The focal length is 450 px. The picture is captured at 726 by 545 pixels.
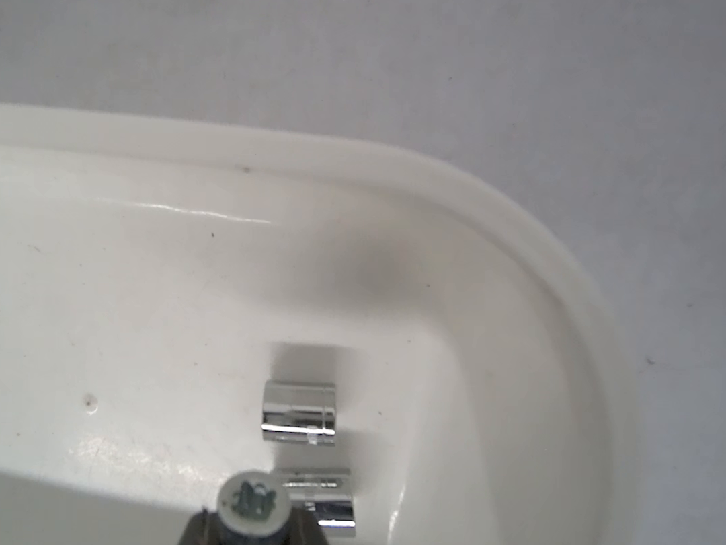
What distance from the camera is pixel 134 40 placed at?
0.388ft

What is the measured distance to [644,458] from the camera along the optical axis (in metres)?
0.152

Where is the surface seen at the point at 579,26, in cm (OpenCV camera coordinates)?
(5.2, -5.7, 13.0)

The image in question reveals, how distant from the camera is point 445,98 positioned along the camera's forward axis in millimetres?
129

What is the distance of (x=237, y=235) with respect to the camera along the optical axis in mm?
127

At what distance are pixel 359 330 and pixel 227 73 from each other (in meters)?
0.078

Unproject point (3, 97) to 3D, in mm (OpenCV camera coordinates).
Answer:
(-107, -49, 115)

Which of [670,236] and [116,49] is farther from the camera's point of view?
[670,236]

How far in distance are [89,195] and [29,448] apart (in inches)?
3.45

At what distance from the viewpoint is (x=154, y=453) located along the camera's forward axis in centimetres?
13.8

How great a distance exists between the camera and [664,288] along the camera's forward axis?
144mm

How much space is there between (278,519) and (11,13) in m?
0.147

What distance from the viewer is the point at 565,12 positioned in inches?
5.10

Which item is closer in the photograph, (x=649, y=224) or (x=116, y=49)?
(x=116, y=49)

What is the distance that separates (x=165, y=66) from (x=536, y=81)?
0.099 metres

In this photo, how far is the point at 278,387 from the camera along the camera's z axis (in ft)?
0.449

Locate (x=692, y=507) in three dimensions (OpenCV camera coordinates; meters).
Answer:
(0.091, 0.064, 0.156)

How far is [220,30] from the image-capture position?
0.121m

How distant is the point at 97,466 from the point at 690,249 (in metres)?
0.186

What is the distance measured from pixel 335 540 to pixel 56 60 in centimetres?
16.4
